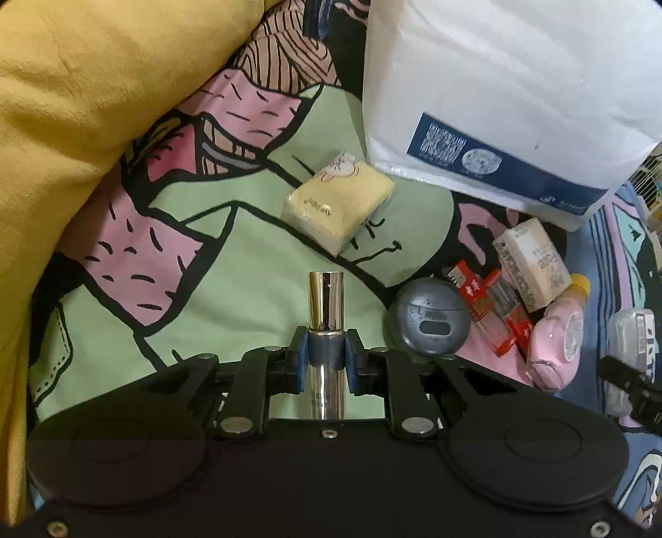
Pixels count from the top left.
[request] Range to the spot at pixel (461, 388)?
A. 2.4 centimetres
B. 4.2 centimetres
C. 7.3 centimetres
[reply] C.
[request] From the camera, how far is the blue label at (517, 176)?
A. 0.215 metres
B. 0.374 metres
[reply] A.
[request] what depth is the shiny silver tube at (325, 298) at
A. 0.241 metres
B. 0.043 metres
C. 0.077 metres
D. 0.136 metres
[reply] D.
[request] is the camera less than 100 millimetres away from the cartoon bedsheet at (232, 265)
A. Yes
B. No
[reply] B.
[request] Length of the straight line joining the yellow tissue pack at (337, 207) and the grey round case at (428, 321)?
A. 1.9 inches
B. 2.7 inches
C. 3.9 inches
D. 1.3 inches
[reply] C.
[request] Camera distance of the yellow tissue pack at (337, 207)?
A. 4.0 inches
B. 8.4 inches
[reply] B.
